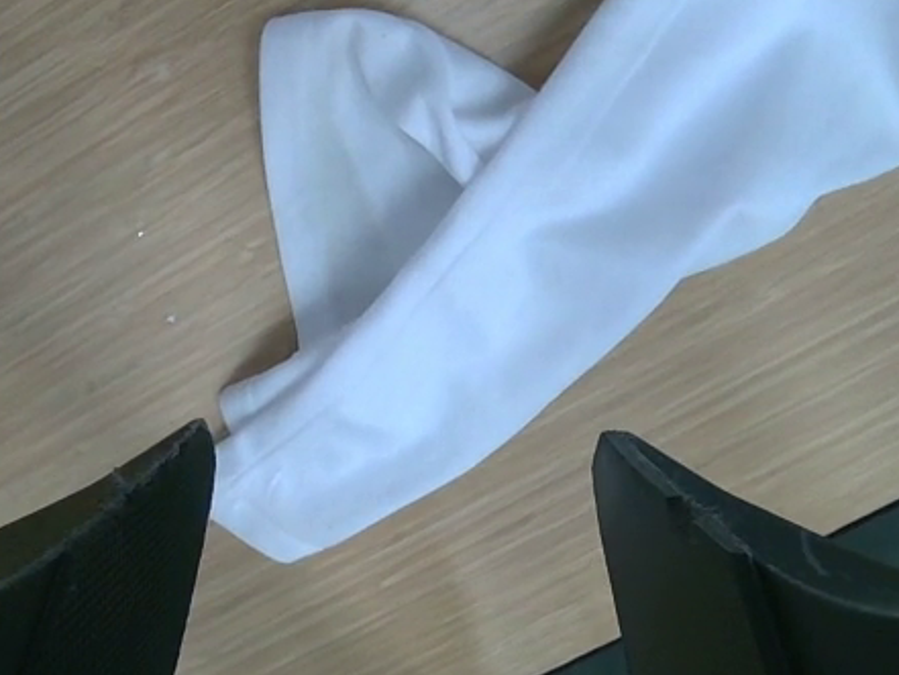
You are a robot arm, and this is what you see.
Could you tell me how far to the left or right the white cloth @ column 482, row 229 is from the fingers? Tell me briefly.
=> Probably 2.4cm to the right.
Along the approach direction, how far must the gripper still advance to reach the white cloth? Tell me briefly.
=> Still 13.1cm.
